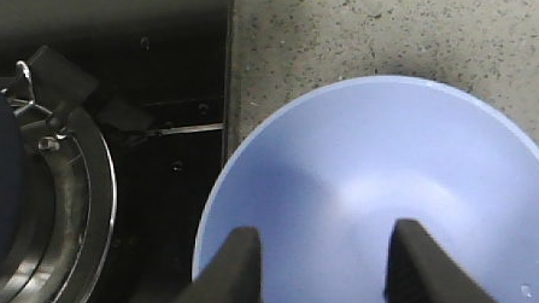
- Left or right: where is the light blue bowl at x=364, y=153 relative to the jaws?
- right
- How far away from the viewer does the light blue bowl sit?
- 11.4in
